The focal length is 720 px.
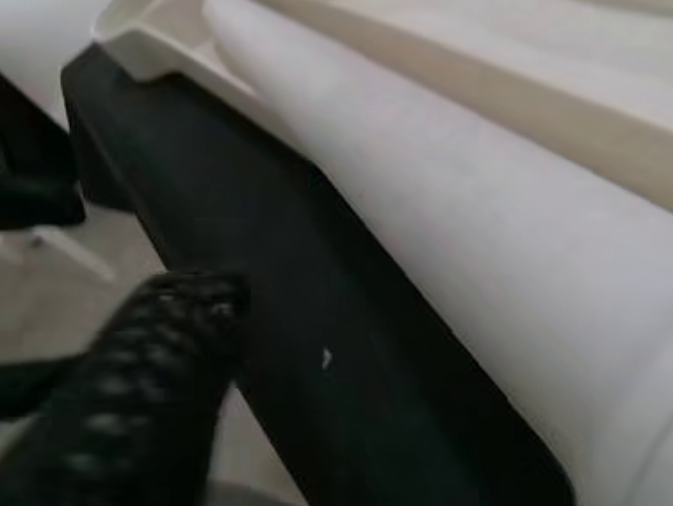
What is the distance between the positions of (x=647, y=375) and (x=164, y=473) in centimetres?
5.9

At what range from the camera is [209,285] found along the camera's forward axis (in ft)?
0.33

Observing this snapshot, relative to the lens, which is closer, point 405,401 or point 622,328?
point 622,328

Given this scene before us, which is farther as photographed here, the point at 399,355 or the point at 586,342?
the point at 399,355

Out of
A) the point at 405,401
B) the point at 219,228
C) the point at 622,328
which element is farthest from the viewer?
the point at 219,228

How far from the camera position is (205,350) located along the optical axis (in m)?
0.09

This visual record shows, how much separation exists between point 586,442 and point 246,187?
223 millimetres

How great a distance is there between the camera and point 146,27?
371 millimetres

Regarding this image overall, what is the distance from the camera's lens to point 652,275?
100 millimetres

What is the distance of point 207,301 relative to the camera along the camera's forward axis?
3.77 inches

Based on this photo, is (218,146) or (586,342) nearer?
(586,342)

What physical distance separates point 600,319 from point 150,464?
0.207 feet

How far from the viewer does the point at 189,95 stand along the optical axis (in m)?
0.37

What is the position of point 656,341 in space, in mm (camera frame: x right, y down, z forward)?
(41, 11, 92)

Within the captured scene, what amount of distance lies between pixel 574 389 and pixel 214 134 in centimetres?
26.3

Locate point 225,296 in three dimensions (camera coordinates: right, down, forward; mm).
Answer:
(-15, 6, 100)

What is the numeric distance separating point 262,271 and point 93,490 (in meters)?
0.20

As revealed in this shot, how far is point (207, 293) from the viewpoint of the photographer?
9.9 centimetres

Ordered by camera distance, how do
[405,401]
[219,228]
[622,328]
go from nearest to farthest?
[622,328] < [405,401] < [219,228]

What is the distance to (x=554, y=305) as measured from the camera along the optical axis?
0.11 meters

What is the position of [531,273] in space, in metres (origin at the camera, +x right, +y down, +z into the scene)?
(0.031, 0.003, 0.115)

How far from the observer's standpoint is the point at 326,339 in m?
0.23

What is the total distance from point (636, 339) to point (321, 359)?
5.68 inches
